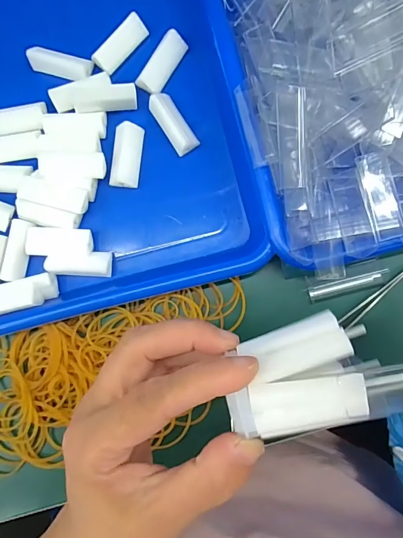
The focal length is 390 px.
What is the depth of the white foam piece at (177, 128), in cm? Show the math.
Opposite edges: (151, 94), (189, 152)
Actual size ~ 5.1 cm
Size in pixels = sqrt((189 - 151)**2 + (152 - 94)**2) = 69 px
Distance = focal length * actual size / size in pixels = 390 * 5.1 / 69 = 28.8 cm
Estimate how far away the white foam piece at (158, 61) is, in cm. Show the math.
Opposite edges: (180, 36), (145, 91)
Actual size ~ 4.9 cm
Size in pixels = sqrt((180 - 145)**2 + (91 - 36)**2) = 65 px
Distance = focal length * actual size / size in pixels = 390 * 4.9 / 65 = 29.4 cm
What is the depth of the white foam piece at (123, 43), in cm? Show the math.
Opposite edges: (141, 20), (98, 67)
Actual size ~ 4.8 cm
Size in pixels = sqrt((141 - 98)**2 + (67 - 20)**2) = 64 px
Distance = focal length * actual size / size in pixels = 390 * 4.8 / 64 = 29.2 cm
